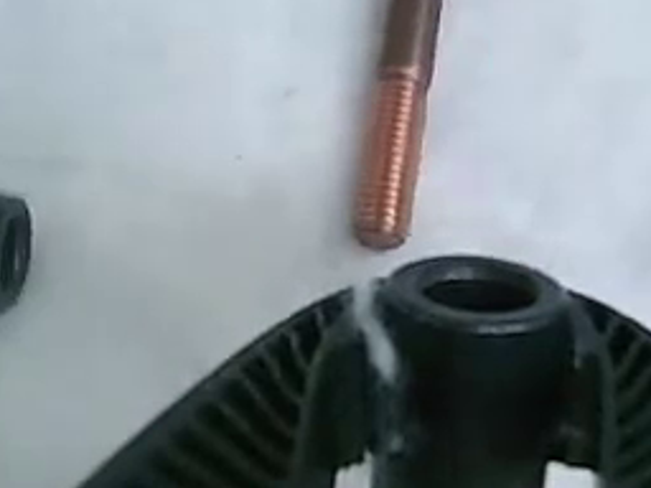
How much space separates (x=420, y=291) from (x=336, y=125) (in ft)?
0.277

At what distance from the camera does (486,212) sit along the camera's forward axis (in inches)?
7.86

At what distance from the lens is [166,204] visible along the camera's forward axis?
0.656ft

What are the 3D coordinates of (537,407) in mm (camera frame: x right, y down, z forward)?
(22, 18, 122)

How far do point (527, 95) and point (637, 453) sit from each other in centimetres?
11.8

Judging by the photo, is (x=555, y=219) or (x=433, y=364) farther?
(x=555, y=219)

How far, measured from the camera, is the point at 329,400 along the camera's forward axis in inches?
4.60

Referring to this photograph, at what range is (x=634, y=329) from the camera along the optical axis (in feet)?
0.395

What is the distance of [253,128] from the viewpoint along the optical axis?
0.206 m

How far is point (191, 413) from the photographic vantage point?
0.369 ft

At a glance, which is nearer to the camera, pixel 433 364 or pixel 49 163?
pixel 433 364

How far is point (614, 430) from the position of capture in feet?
0.347

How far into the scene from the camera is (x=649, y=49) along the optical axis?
0.215m

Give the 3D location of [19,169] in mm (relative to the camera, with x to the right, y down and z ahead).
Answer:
(-50, -13, 202)

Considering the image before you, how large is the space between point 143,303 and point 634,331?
9.5cm

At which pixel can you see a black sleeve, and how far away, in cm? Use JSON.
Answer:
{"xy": [466, 438], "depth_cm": 12.2}
